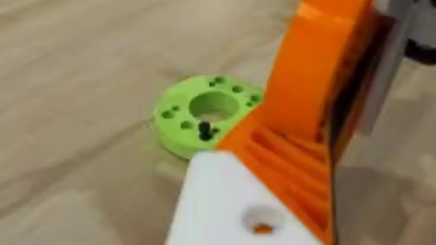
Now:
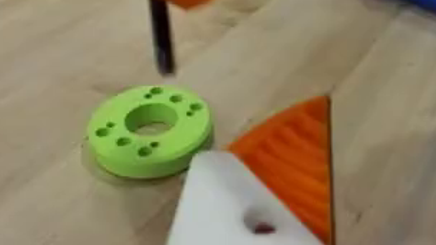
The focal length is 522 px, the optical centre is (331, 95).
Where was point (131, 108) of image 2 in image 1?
[195, 94]
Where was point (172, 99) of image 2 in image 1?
[234, 89]
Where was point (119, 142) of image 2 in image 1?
[183, 125]
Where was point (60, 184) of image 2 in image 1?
[126, 160]
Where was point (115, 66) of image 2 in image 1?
[181, 54]
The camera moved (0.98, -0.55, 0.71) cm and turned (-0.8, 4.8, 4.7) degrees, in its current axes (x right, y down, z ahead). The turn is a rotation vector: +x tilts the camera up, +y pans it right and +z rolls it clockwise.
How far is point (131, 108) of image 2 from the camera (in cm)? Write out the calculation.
Match in image 1: (195, 94)
Lens distortion: small
Without the rotation = (195, 94) rotated by (0.8, -4.8, -4.7) degrees = (147, 100)
Parallax in x = 147 - 131 = 16 px
Pixels from centre = 147 - 331 = -184 px
Depth = (focal length × move right - pixels from centre × move ahead) / parallax = (522 × 0.98 - (-184) × 0.71) / 16 = (511.56 - (-130.64)) / 16 = 642.2 / 16 = 40.1 cm
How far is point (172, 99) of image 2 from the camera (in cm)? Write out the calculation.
Match in image 1: (234, 89)
Lens distortion: small
Without the rotation = (234, 89) rotated by (0.8, -4.8, -4.7) degrees = (187, 91)
Parallax in x = 187 - 172 = 15 px
Pixels from centre = 187 - 331 = -144 px
Depth = (focal length × move right - pixels from centre × move ahead) / parallax = (522 × 0.98 - (-144) × 0.71) / 15 = (511.56 - (-102.24)) / 15 = 613.8 / 15 = 40.9 cm
